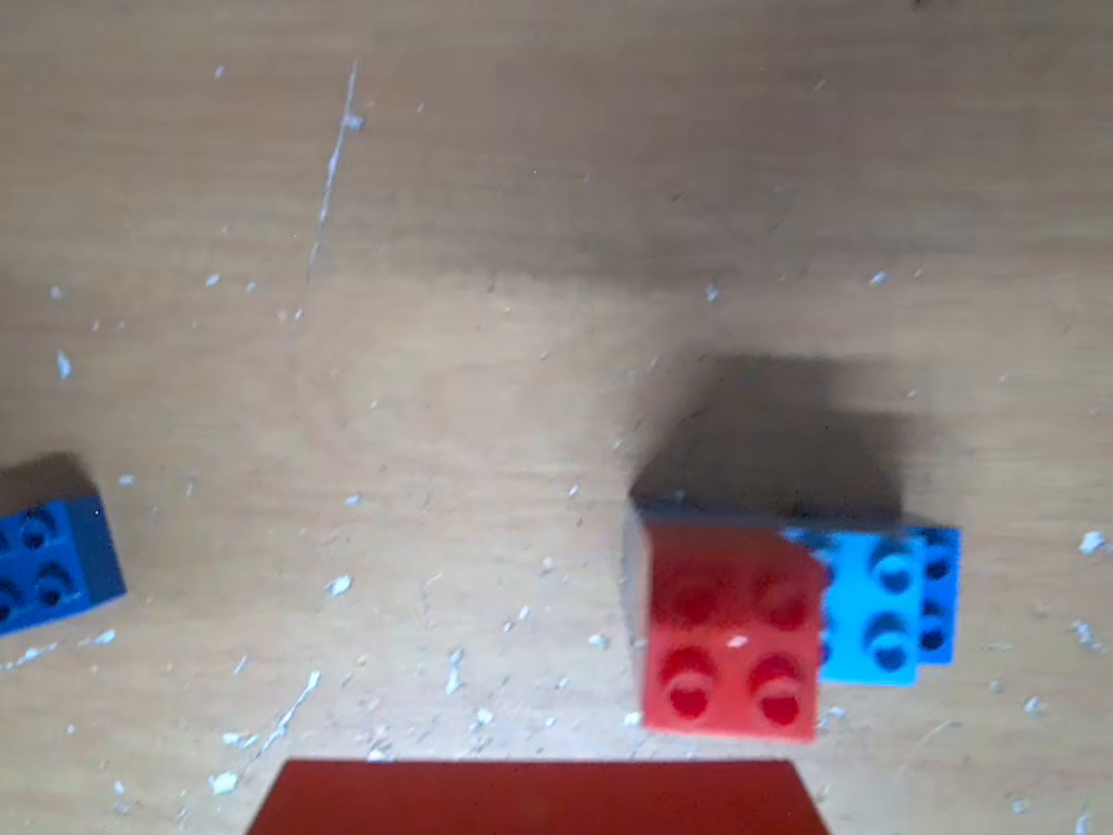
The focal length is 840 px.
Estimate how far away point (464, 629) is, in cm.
25.2
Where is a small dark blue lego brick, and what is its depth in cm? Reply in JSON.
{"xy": [40, 553], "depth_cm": 24.2}
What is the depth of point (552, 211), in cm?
24.4
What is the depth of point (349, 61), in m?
0.247
